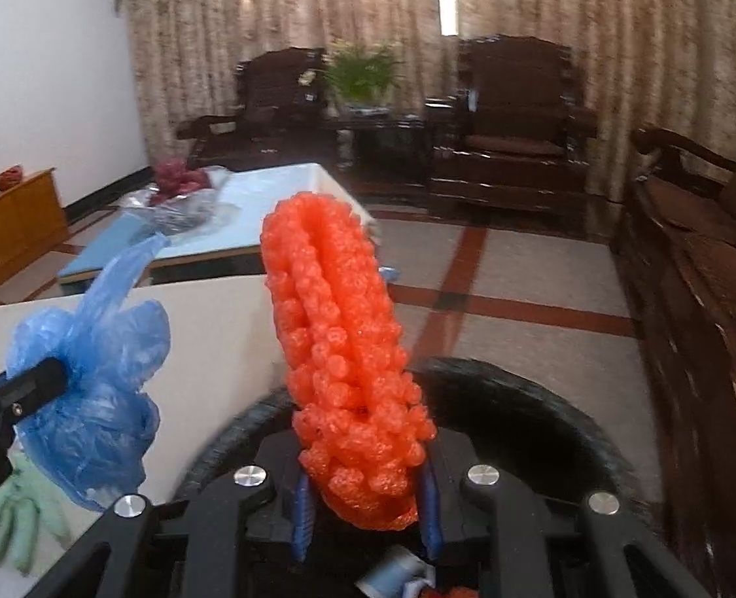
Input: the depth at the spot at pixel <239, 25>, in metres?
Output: 2.560 metres, roughly.
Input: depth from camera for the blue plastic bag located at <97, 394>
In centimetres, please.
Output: 15.6 centimetres or so.
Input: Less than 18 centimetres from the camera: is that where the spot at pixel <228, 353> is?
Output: no
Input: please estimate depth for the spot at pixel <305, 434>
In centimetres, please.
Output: The camera is 9.0 centimetres from the spot at pixel <305, 434>.
